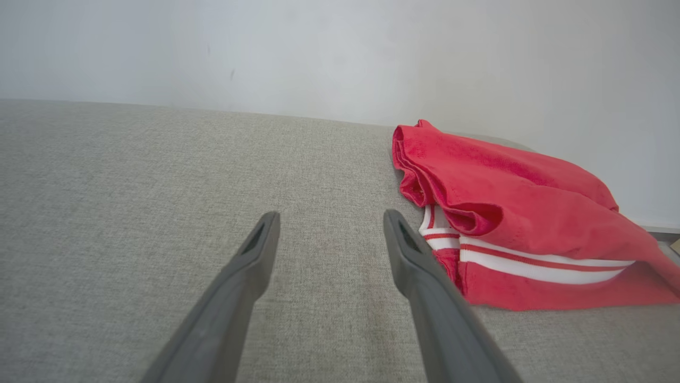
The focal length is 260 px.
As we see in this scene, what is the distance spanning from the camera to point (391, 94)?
0.45 metres

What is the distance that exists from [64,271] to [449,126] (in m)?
0.54

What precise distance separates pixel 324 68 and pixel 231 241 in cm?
37.0

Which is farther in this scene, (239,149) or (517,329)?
(239,149)

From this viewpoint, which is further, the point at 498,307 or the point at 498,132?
the point at 498,132

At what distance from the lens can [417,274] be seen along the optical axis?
0.08 metres

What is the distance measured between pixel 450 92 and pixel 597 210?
343 millimetres

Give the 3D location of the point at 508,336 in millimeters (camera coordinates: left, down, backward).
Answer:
(-92, 69, -139)

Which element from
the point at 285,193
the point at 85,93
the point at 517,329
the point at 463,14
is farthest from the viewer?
the point at 85,93

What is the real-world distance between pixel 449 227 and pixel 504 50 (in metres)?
0.41

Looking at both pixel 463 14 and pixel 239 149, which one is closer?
pixel 239 149

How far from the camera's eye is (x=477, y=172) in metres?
0.21

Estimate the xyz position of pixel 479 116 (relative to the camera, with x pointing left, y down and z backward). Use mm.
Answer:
(-258, -174, -475)

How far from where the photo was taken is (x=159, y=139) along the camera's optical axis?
0.23m

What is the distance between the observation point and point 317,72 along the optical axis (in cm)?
42.7

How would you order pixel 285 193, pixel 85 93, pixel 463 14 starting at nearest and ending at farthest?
pixel 285 193, pixel 463 14, pixel 85 93

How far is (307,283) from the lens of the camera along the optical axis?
14.4 cm

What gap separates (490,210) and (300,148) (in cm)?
17.2

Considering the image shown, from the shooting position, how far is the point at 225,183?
0.19 meters

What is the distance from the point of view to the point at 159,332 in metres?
0.12

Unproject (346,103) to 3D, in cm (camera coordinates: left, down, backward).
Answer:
(-1.2, -19.0, -46.0)

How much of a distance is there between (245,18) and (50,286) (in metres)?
0.41

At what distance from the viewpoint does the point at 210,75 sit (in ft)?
1.41
